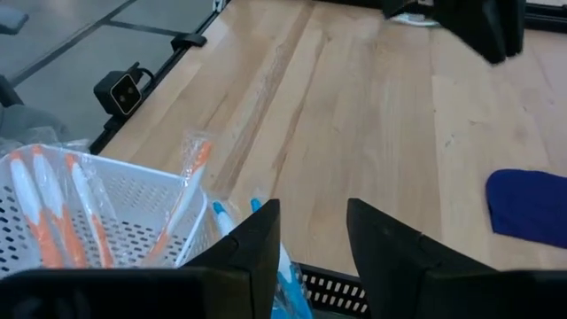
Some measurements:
Question: After a horizontal flip of this frame, like a selfie preview, where would the white basket @ column 143, row 189 appear: left or right?
A. left
B. right
Answer: B

Question: If the robot kept only the right half of the image, would the part of the white basket @ column 143, row 189 still be visible?
A. yes
B. no
Answer: B

